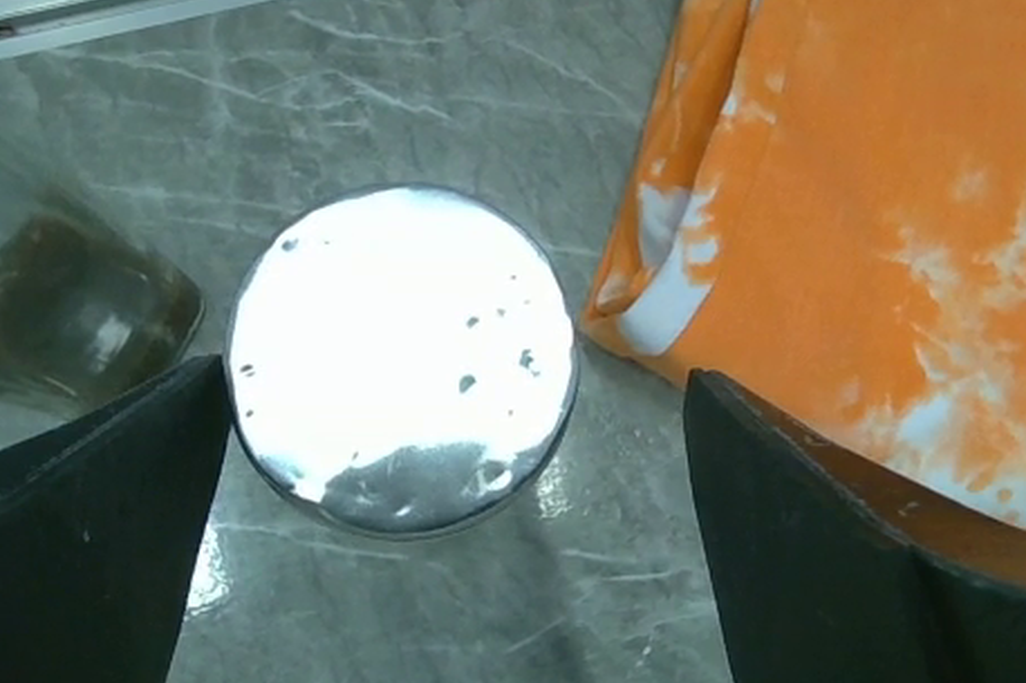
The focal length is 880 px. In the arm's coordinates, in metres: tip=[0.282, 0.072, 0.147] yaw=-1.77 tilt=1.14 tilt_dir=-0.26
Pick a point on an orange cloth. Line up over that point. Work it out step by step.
Orange cloth: pixel (915, 209)
Spot straight below the gripper: (457, 385)
Offset right in the image ≈ 0.154 m
Offset up in the image ≈ 0.074 m
Image right, in the arm's axes = (cos(yaw), sin(yaw)) = (cos(-1.77), sin(-1.77)) = (-0.198, -0.980)
Image up, in the arm's axes = (-sin(yaw), cos(yaw)) = (0.980, -0.198)
Move = offset right × image right + offset up × image up = 0.154 × (-0.198, -0.980) + 0.074 × (0.980, -0.198) = (0.042, -0.166) m
New position = tip + move = (0.282, 0.072) + (0.042, -0.166) = (0.324, -0.094) m
Length of the move = √(0.042² + (-0.166)²) = 0.171 m
Lined up already (within 0.02 m)? 0.171 ≥ 0.02, so no
